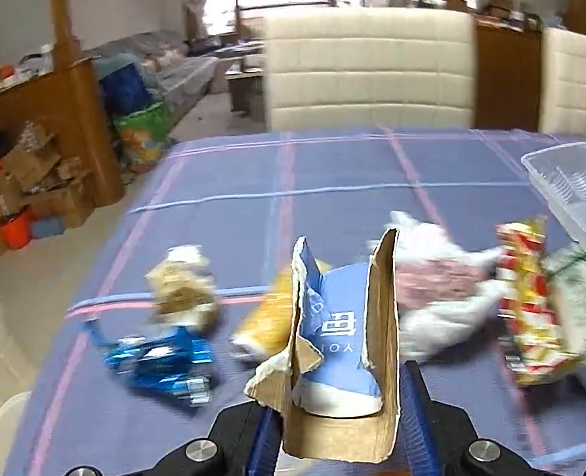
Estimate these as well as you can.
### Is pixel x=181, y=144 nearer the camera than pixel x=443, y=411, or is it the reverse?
Pixel x=443, y=411.

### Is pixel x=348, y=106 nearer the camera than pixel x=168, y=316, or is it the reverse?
Pixel x=168, y=316.

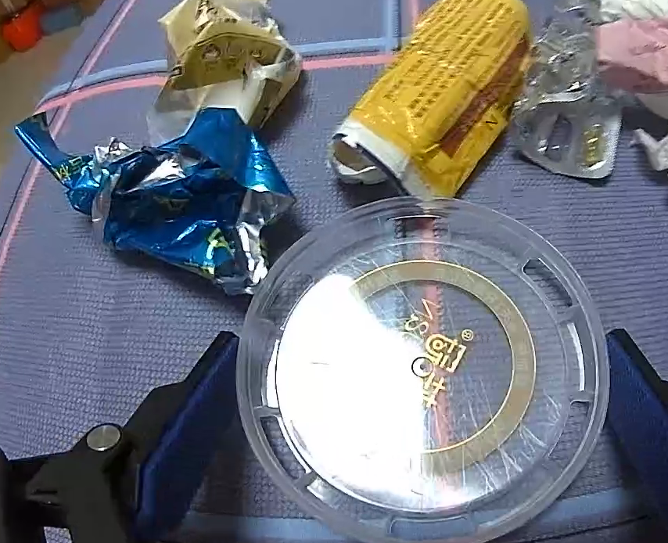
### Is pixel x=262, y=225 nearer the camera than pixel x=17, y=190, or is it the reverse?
Pixel x=262, y=225.

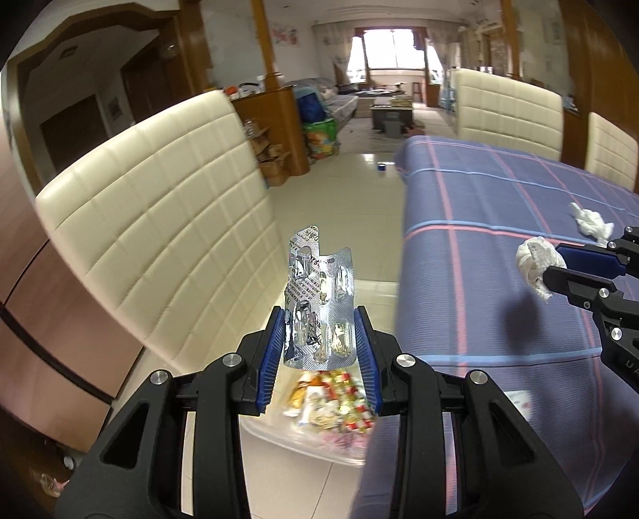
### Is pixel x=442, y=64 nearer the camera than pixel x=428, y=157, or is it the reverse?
Pixel x=428, y=157.

